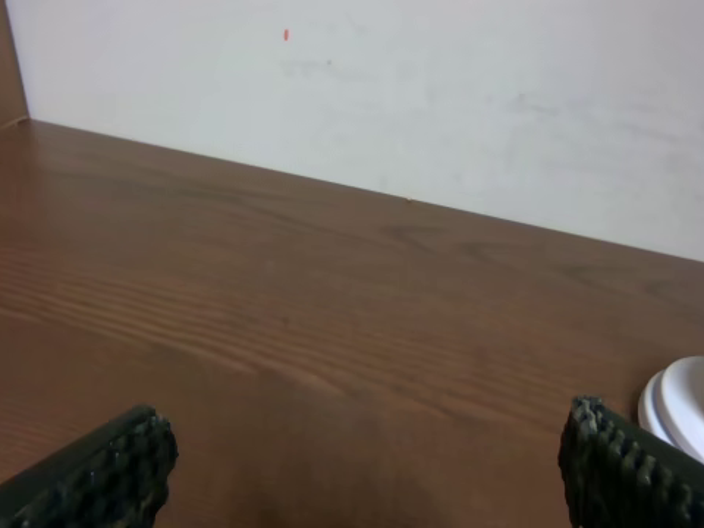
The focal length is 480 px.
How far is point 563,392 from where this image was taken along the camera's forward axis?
0.353 metres

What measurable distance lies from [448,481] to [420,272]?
0.228 metres

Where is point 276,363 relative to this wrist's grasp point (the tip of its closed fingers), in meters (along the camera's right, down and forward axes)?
(-0.056, 0.036, 0.243)

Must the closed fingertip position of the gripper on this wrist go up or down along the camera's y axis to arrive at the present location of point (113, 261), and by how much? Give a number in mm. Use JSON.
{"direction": "up", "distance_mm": 36}

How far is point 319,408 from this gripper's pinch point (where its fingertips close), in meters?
0.225

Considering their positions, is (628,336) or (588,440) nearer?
(588,440)

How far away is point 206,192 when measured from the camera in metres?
0.548

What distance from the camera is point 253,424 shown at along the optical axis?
0.293 m

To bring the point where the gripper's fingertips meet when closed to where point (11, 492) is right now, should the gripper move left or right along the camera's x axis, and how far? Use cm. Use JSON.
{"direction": "left", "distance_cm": 4.6}

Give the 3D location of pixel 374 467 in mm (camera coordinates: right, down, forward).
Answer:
(14, 119, 279)

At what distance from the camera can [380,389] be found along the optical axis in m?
0.331

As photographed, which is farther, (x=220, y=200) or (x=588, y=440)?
(x=220, y=200)

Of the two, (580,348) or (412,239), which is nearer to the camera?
(580,348)

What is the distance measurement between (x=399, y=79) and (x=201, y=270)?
0.314 m

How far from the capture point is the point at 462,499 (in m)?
0.268

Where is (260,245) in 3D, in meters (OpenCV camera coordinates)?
(-0.089, -0.018, 0.468)

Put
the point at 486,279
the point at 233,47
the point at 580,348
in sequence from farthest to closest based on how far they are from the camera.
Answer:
1. the point at 233,47
2. the point at 486,279
3. the point at 580,348

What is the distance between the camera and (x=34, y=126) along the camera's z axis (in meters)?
0.640

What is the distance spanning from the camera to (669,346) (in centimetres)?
41.9

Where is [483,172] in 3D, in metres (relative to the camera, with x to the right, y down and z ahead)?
(0.163, -0.114, 0.586)

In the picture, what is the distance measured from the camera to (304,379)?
33.0cm

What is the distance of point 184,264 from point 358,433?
0.224 meters

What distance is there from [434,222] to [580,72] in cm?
22.7

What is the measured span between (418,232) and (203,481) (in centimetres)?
35.8

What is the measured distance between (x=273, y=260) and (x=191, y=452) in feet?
0.695

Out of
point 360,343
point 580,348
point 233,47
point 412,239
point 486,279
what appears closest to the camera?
point 360,343

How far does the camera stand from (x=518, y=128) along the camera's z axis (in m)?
0.550
